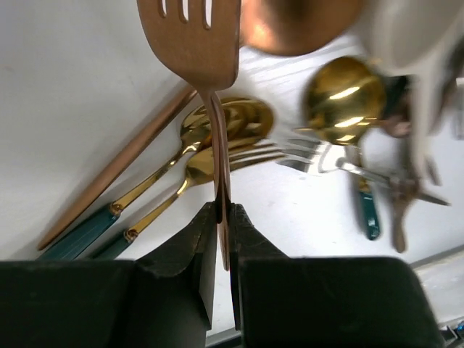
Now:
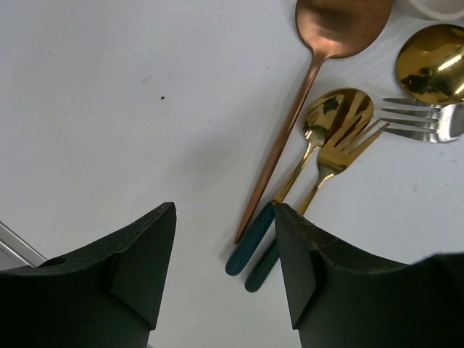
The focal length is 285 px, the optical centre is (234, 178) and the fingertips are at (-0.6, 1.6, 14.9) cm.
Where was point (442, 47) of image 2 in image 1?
[349, 80]
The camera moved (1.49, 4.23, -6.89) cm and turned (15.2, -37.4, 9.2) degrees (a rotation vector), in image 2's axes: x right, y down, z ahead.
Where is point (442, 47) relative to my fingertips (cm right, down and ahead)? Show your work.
Match in image 1: (349, 80)
Lens distortion: small
Corrected for the turn = (349, 80) rotated by (-15.2, 37.4, -9.2) degrees = (646, 75)
Disparity in x = 646 - 442 = 204 px
Pixels from centre = 646 - 234 = 412 px
Depth = (focal length · move right - pixels from centre · move ahead) / disparity = (285 · 1.49 - 412 · (-6.89)) / 204 = (424.65 - (-2838.68)) / 204 = 3263.33 / 204 = 16.0 cm
Right of the camera ≈ 11.9 cm
Down from the camera ≈ -7.4 cm
Offset = (right, down, depth) - fingertips = (11.9, -7.4, 16.0) - (-0.6, 1.6, 14.9) = (12.5, -9.0, 1.1) cm
Would closing now pinch that exact spot? no
